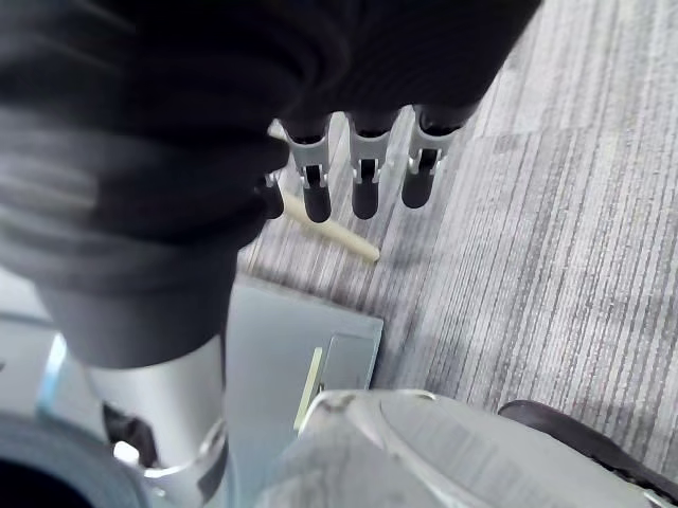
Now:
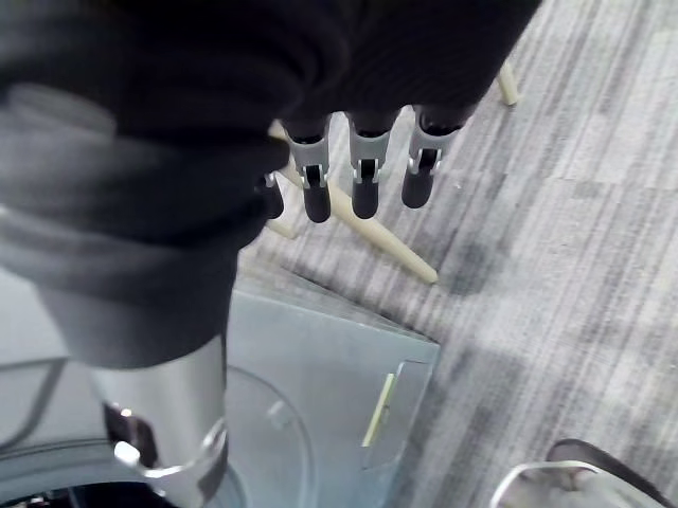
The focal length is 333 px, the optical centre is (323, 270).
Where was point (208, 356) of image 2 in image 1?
on the gripper
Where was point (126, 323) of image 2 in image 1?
on the gripper
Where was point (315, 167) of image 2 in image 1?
on the gripper
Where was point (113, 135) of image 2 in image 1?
on the gripper
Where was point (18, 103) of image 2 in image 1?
on the gripper
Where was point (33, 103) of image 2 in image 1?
on the gripper
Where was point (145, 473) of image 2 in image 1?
on the gripper
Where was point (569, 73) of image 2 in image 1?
hidden
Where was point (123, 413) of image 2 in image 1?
on the gripper
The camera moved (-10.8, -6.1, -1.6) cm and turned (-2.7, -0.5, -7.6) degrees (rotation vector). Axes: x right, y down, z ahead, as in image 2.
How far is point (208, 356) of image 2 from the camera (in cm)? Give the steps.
In image 1: it moves with the camera, so can't triangulate
Depth ≈ 7.2 cm
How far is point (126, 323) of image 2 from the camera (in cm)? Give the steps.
In image 1: it moves with the camera, so can't triangulate
Depth ≈ 5.9 cm
